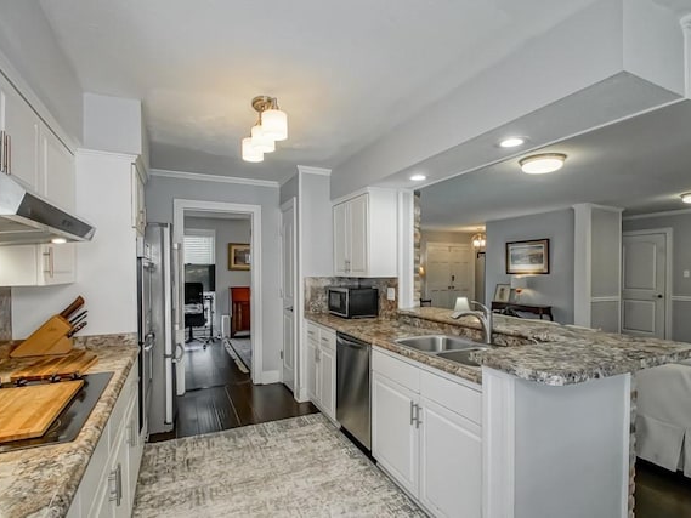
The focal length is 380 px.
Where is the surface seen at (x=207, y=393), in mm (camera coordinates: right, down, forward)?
(-1494, 1459, 4175)

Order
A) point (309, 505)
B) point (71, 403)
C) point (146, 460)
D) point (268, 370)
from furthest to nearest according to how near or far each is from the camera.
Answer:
point (268, 370) > point (146, 460) > point (309, 505) > point (71, 403)

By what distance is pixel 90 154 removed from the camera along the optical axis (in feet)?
7.92

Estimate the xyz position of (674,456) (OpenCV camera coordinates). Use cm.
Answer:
(212, 127, 243)

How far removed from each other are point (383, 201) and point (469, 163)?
42.1 inches

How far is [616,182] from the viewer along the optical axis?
4.46 m

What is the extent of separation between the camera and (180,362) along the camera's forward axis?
4.17 meters

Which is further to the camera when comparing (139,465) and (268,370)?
(268,370)

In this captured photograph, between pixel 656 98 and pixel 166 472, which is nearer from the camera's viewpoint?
pixel 656 98

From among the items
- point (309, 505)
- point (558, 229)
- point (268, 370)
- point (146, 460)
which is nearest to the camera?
point (309, 505)

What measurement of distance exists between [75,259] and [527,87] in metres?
2.66

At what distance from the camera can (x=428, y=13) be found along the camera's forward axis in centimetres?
160

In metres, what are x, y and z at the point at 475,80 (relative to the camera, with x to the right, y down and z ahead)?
(0.69, -0.95, 2.03)

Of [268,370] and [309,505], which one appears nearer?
[309,505]

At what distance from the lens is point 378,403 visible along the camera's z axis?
8.50ft

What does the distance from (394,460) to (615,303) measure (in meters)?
5.71

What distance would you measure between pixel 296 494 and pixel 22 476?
5.63ft

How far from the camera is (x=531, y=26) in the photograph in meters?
1.62

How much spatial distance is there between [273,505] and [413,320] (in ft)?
5.47

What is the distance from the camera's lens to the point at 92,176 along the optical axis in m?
2.42

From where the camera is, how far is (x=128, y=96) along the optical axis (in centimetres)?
238

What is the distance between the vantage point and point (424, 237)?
31.7 ft

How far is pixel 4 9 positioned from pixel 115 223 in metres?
1.31
